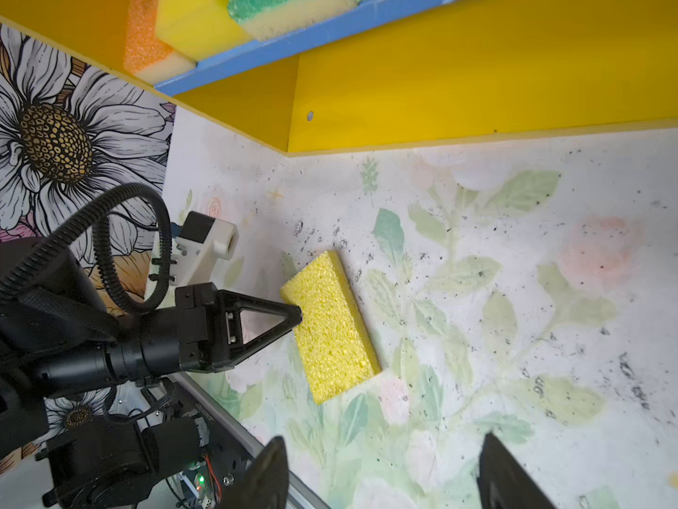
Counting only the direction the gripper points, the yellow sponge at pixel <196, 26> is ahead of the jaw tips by 6 inches.
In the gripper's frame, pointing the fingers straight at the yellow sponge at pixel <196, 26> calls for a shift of 4 inches to the left and 5 inches up.
